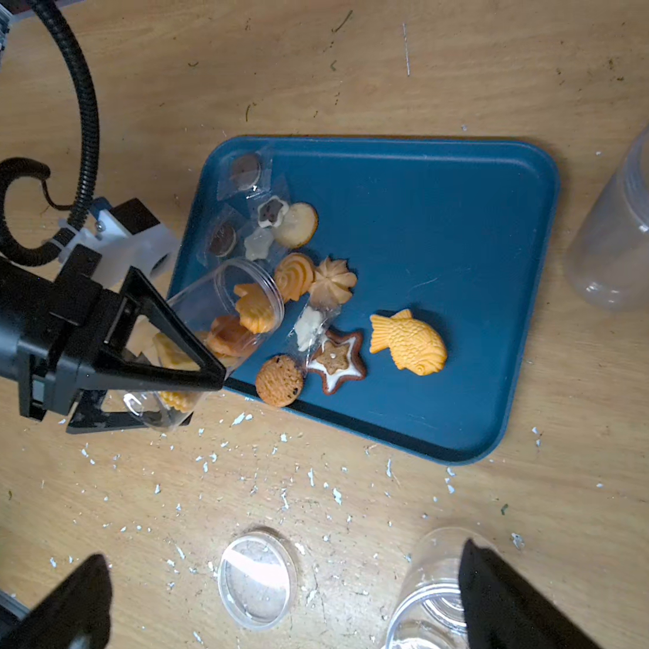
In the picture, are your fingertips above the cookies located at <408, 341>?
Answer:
No
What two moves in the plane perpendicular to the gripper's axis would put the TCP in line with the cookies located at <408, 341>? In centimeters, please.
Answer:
Right: 8.9 centimeters, down: 3.5 centimeters
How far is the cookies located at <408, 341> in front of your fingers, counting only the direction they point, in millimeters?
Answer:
195 millimeters
